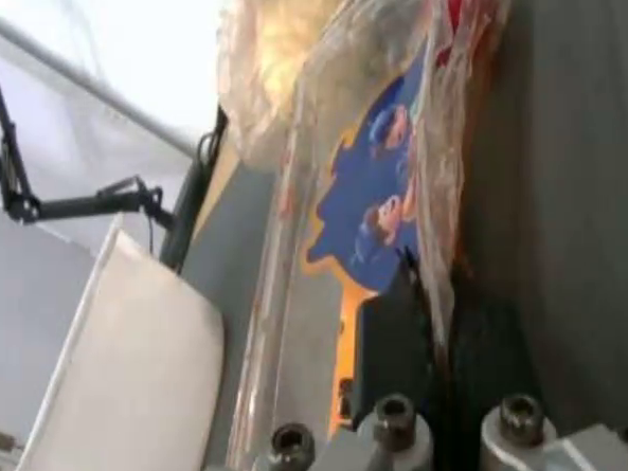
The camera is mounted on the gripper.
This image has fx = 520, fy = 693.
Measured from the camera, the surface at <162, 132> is 42 in away.
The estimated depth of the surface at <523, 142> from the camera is 6 in.
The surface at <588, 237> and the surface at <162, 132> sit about 40 in from each other.
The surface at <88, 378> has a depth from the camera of 12 in.
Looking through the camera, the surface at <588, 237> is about 4 in away.
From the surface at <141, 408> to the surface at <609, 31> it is 11 in.
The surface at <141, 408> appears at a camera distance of 12 in.
